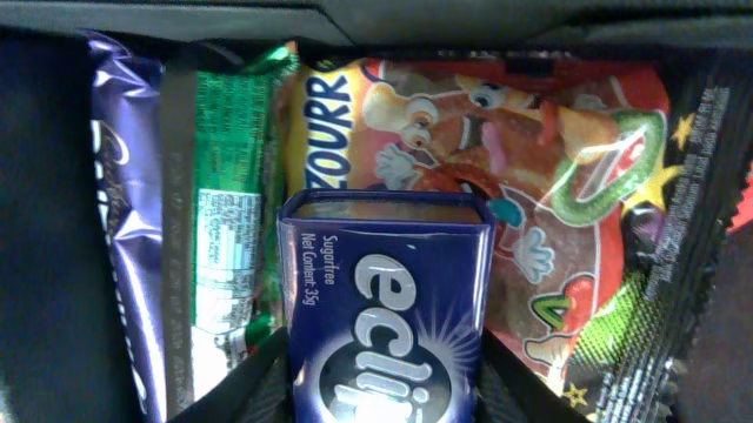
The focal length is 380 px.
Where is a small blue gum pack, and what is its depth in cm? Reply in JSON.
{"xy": [385, 252], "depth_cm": 6.8}
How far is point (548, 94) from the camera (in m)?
0.087
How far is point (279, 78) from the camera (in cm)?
8.9
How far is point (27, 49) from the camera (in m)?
0.085
